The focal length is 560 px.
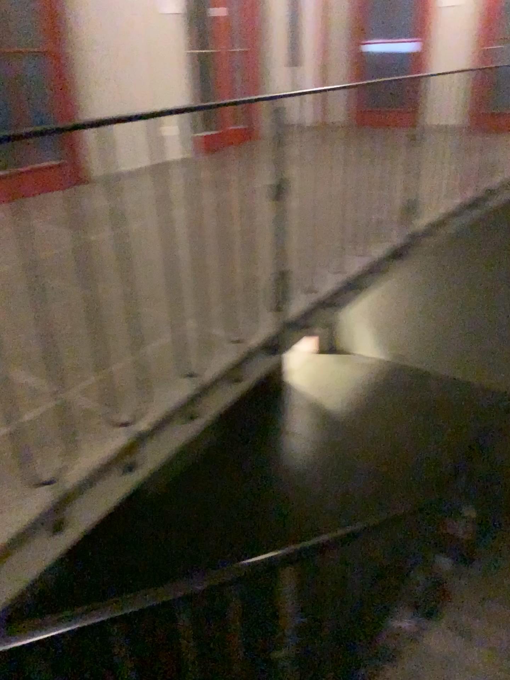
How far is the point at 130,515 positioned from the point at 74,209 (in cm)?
334

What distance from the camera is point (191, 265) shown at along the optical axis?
311 cm

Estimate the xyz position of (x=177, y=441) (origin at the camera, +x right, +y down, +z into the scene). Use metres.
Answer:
(-0.23, 0.33, 1.71)

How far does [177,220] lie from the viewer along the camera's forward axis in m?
3.98

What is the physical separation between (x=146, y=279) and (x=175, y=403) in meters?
1.22

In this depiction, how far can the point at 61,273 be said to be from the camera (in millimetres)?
3104

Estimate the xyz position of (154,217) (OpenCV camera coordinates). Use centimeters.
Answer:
(-72, -83, 407)

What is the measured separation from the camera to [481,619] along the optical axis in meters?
3.19

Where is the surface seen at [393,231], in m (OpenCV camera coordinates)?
(0.91, -0.66, 3.68)

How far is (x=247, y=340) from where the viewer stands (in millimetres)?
2330

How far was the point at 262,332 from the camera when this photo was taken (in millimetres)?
2396

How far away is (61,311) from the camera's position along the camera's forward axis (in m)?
2.62

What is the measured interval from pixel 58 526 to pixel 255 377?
31.6 inches

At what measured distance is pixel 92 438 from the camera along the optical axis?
180 centimetres

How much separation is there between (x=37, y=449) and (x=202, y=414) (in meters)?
0.50

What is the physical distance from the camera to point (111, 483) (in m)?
1.59

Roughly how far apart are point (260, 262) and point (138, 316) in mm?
883
